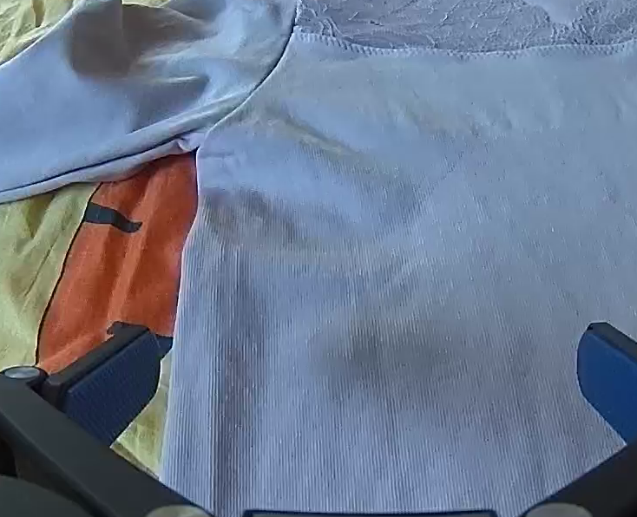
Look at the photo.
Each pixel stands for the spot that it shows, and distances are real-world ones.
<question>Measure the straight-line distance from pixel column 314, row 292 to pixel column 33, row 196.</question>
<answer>around 134 millimetres</answer>
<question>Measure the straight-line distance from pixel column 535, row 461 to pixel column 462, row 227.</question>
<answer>around 81 millimetres</answer>
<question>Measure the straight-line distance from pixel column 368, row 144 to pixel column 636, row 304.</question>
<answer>around 110 millimetres</answer>
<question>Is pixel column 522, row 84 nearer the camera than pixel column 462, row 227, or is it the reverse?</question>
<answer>pixel column 462, row 227</answer>
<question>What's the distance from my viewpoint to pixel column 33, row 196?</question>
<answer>around 255 millimetres</answer>
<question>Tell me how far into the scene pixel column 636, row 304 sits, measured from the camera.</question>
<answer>around 177 millimetres</answer>
